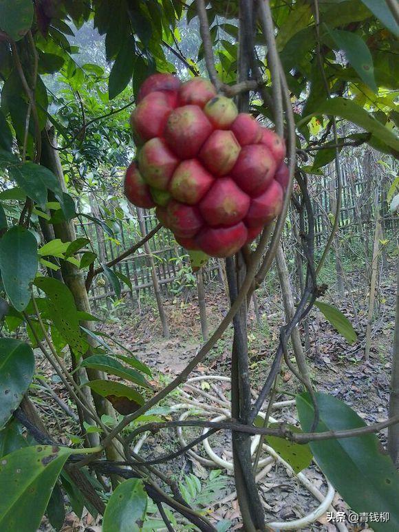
> Would a ruler show the red fruit cluster as wider than 6 cm?
Yes
> Quick check: width of the red fruit located at (187, 131)? Tell me briefly.
The red fruit located at (187, 131) measures 3.7 cm across.
> The red fruit located at (187, 131) and the red fruit cluster located at (204, 166): distance? Use a full sentence.
The red fruit cluster located at (204, 166) lies at a distance from the red fruit located at (187, 131) of about 2.6 cm.
